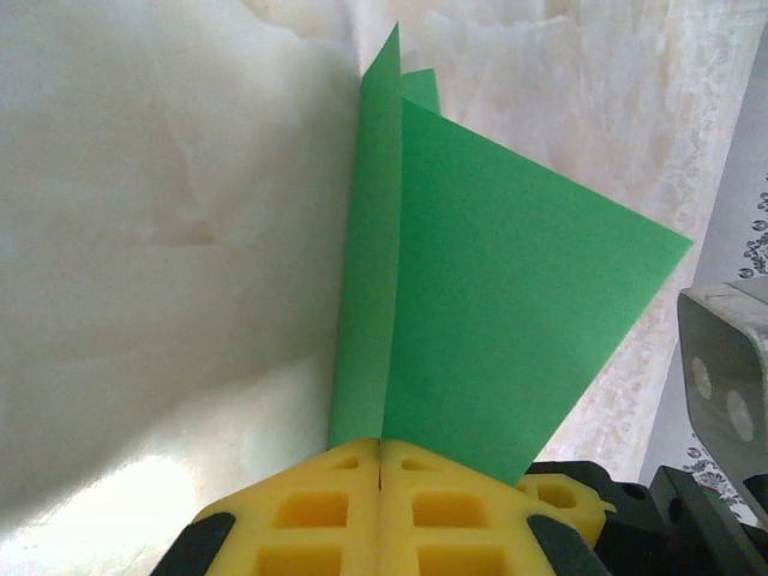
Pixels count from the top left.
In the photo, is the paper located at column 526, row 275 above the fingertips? Yes.
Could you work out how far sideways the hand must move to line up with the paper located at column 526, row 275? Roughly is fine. Around 28mm to the right.
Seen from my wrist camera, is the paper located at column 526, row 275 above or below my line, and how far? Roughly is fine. 35mm up.
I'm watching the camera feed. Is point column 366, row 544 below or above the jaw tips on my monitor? Point column 366, row 544 appears below the jaw tips in the image.
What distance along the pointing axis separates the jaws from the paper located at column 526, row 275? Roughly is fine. 14mm forward.
